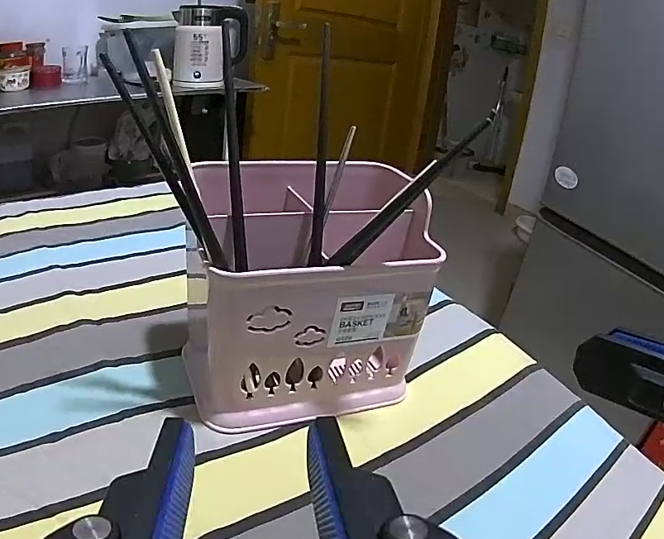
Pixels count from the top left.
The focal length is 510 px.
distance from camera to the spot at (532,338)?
1.22 meters.

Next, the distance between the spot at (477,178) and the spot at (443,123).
0.49 meters.

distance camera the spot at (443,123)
3.64 meters.

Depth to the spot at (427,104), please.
3.33 meters.

